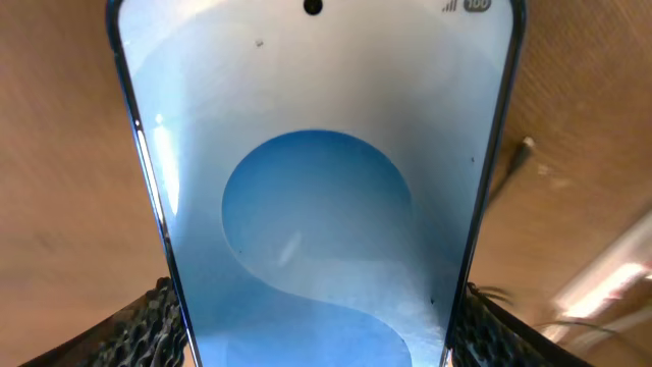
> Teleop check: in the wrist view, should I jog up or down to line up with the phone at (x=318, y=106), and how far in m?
up: 0.057
